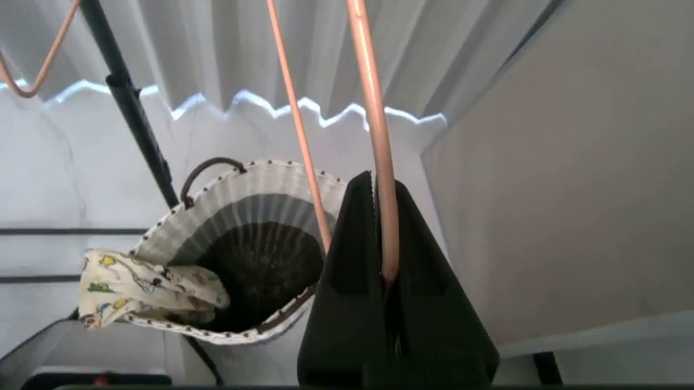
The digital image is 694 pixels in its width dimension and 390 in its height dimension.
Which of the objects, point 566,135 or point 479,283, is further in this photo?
point 479,283

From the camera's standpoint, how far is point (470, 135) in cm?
124.8

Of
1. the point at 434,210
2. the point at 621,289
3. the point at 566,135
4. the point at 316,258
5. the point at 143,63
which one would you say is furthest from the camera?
the point at 434,210

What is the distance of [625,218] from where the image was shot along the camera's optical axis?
736 millimetres

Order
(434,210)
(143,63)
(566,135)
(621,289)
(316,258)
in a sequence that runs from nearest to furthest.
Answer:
(621,289), (566,135), (316,258), (143,63), (434,210)

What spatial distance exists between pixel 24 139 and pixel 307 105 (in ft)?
3.21

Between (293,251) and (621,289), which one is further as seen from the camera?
(293,251)

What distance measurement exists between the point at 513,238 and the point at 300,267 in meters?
0.64

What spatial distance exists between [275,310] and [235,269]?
0.592 feet

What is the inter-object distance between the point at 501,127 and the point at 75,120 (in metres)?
1.45

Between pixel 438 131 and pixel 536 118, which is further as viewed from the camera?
pixel 438 131

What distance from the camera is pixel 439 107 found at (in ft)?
4.97

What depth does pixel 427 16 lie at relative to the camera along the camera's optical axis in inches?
43.22

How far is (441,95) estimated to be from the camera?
1.44 m

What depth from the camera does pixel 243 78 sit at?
4.224ft

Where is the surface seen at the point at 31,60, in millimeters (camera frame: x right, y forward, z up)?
(-999, 1108, 433)

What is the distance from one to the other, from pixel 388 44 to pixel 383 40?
28 mm

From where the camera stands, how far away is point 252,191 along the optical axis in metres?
0.85

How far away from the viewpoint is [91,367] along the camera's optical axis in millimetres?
701

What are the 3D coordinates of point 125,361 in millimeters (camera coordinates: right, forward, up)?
(-456, 721, -347)

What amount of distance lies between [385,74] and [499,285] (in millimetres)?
820

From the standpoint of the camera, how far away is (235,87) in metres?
1.31

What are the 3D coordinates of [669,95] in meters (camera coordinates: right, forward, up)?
(0.636, 0.674, 0.194)
